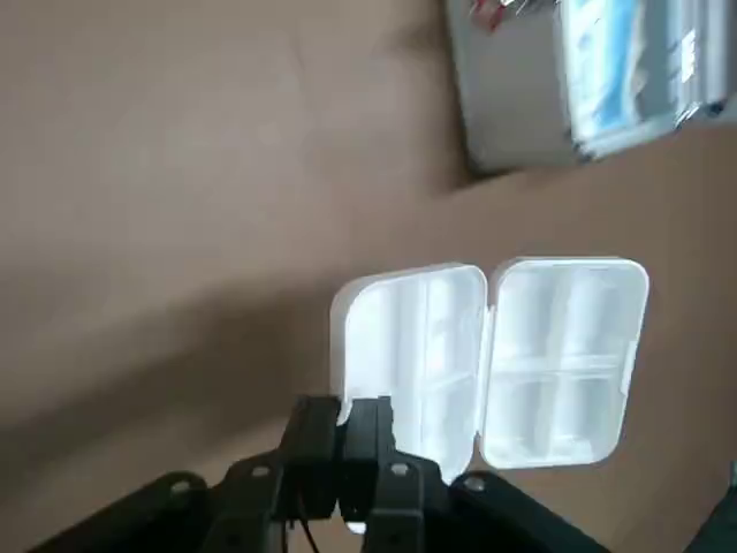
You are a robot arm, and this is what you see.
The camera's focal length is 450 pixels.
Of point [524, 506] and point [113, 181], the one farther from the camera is point [113, 181].
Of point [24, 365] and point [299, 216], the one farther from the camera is point [299, 216].
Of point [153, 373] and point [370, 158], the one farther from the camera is point [370, 158].
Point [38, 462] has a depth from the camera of 267 mm.
